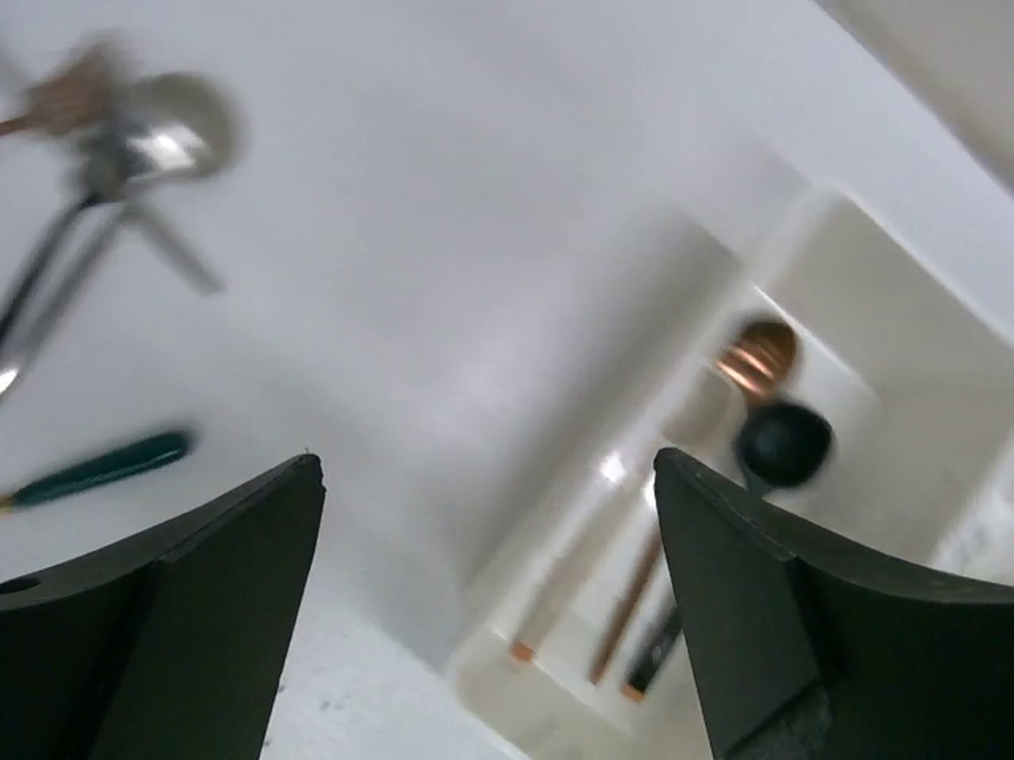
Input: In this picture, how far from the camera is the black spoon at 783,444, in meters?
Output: Approx. 0.319 meters.
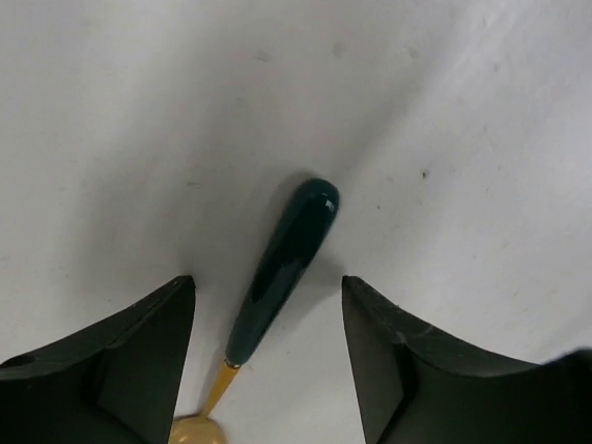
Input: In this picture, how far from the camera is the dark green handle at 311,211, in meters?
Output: Approx. 0.128 meters.
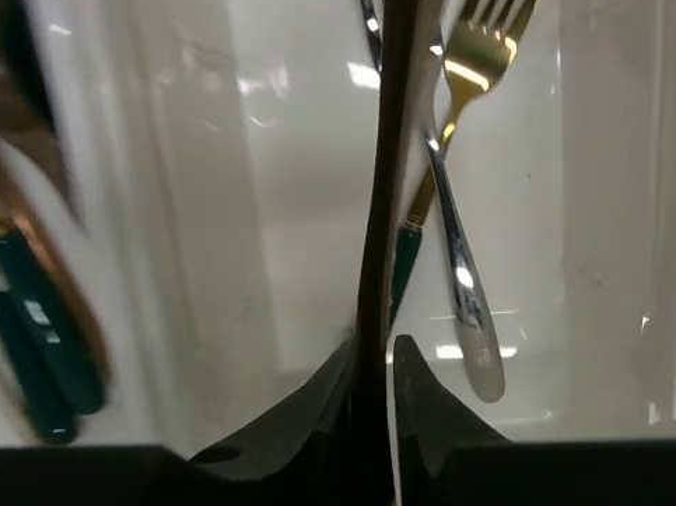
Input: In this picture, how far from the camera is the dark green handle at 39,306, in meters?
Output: Approx. 0.208 meters.
